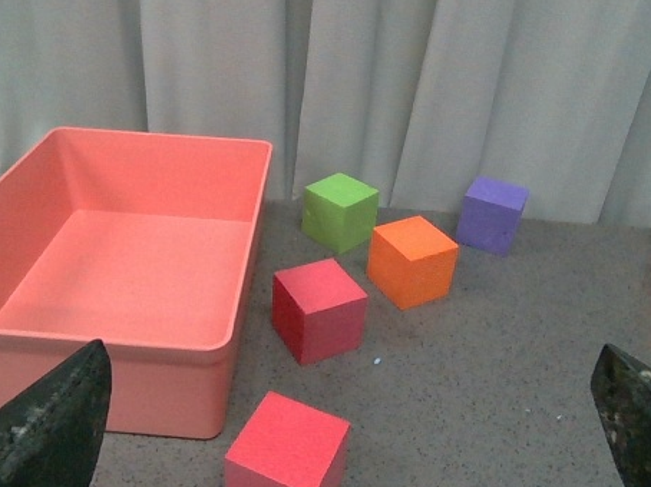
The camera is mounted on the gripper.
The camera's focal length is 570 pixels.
Question: How wide does the hand have to open to take the blue block seen at 493,202 in cm? Just the number.
Answer: 6.4

Question: What's the z-distance of the blue block seen at 493,202 from the camera in cm? Just the number.
Answer: 63.7

